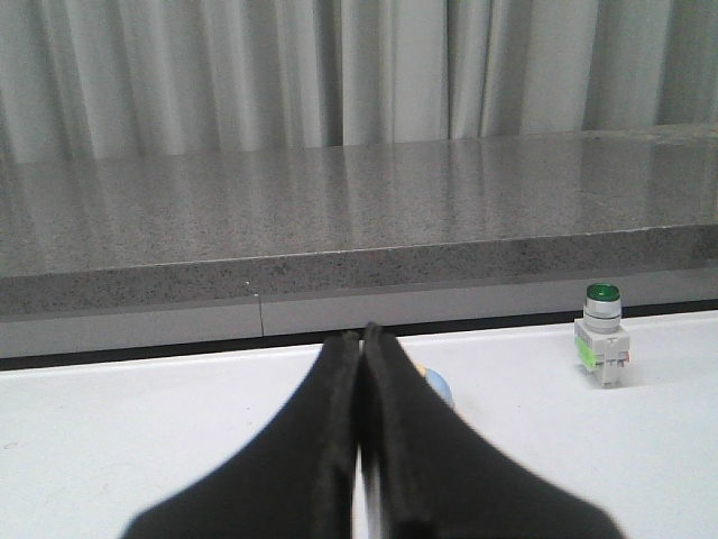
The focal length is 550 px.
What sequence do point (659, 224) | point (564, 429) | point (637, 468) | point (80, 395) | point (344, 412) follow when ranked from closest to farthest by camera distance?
point (344, 412) → point (637, 468) → point (564, 429) → point (80, 395) → point (659, 224)

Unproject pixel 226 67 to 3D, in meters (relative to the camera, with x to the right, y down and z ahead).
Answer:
(-0.263, -0.347, 1.086)

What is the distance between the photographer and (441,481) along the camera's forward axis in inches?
2.60

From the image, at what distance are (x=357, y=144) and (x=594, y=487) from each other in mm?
870

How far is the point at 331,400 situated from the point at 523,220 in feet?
1.681

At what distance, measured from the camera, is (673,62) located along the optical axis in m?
1.157

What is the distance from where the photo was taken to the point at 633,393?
44.2 centimetres

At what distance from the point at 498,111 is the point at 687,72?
1.379 ft

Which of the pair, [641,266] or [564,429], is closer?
[564,429]

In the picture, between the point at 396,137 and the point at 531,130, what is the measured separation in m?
0.303

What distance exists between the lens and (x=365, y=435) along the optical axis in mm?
101

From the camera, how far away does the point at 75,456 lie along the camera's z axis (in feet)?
1.324

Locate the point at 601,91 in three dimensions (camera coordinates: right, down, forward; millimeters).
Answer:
(522, -330, 1196)

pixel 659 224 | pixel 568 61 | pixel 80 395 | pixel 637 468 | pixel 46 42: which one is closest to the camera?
pixel 637 468

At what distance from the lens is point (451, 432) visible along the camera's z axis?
3.10 inches

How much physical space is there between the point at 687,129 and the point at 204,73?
3.113 ft

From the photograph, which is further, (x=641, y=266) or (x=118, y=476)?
(x=641, y=266)

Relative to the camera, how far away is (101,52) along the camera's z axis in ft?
3.464

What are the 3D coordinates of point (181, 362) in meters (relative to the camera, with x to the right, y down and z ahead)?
(-0.169, 0.111, 0.523)

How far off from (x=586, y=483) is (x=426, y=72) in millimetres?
875

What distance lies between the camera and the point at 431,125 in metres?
1.116

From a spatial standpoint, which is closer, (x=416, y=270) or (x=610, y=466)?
(x=610, y=466)

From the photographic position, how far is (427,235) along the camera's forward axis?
1.783 feet
